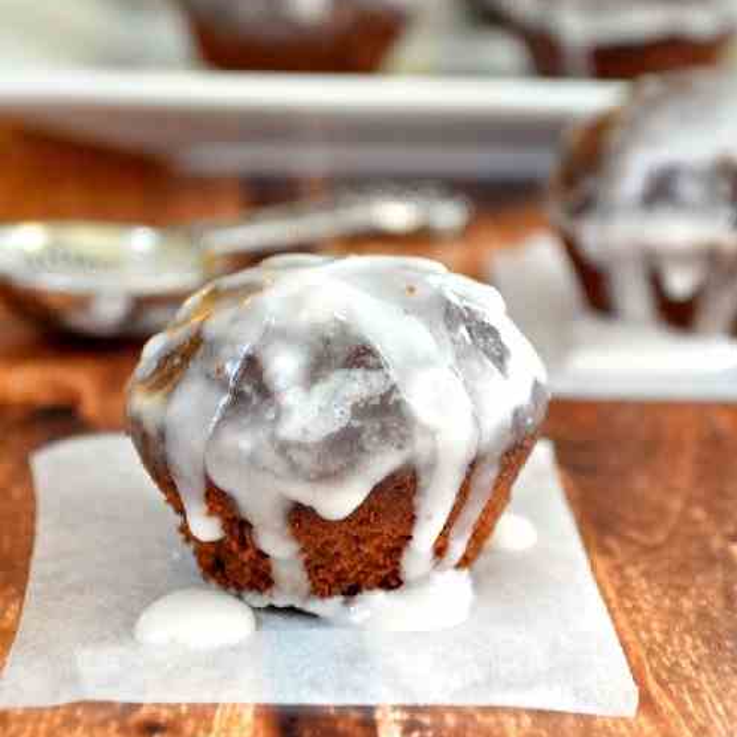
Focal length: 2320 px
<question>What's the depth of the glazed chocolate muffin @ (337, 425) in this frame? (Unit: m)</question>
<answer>0.302 meters or so.</answer>
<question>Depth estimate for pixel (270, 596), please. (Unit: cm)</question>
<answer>Roughly 31.3 centimeters.</answer>
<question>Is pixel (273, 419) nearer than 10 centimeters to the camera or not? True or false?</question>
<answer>false</answer>
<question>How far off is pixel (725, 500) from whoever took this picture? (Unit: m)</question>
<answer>The camera is 0.358 meters from pixel (725, 500).</answer>
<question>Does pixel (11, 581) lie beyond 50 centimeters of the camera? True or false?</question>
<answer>false</answer>
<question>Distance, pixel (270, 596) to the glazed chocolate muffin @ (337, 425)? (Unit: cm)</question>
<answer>2.7 centimeters</answer>
